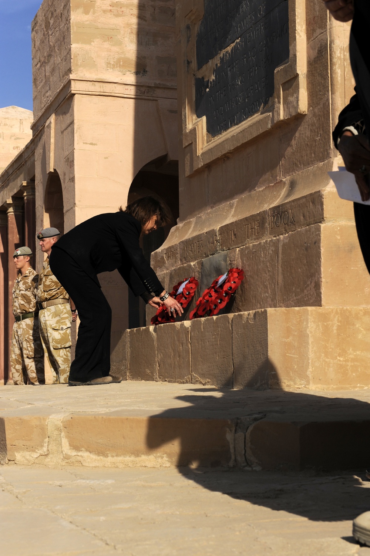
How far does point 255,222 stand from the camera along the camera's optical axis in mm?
5984

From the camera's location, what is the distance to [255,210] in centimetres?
615

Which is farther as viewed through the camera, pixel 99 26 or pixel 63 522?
pixel 99 26

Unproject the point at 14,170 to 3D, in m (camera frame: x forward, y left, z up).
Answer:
(15.11, 3.55, 2.25)

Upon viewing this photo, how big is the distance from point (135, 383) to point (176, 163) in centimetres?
566

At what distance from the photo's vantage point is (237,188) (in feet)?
22.4

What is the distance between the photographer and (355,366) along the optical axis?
4.64 metres

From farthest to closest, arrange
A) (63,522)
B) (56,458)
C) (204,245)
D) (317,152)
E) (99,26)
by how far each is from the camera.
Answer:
(99,26) > (204,245) > (317,152) > (56,458) > (63,522)

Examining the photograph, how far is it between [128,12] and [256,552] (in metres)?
9.88

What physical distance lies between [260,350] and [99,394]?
3.59ft

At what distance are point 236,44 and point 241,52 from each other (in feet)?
0.51

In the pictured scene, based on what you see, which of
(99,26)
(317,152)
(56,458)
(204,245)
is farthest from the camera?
(99,26)

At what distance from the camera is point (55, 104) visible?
11070mm

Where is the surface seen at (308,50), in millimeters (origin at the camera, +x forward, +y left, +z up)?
(5695, -970, 1792)

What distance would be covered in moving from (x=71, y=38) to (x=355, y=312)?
7.12m

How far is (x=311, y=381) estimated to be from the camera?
4.56 metres

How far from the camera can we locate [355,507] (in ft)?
7.89

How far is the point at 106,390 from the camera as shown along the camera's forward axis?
16.8 ft

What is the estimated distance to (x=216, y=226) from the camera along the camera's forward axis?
6.79 meters

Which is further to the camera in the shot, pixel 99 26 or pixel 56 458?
pixel 99 26

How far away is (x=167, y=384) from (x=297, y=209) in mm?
1744

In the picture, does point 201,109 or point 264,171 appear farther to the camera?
point 201,109

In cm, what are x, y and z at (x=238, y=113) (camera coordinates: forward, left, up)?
(688, -51, 156)
